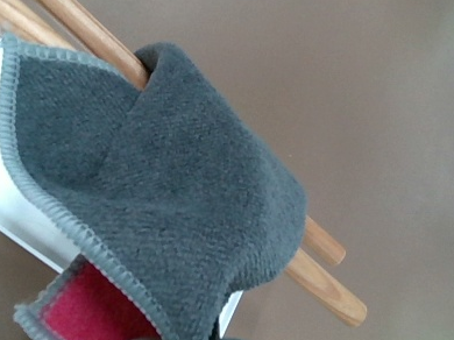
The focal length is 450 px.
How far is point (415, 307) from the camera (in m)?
0.455
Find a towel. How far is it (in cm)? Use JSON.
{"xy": [182, 212], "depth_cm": 16.0}
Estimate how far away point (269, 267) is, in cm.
15.9
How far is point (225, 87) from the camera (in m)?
0.398
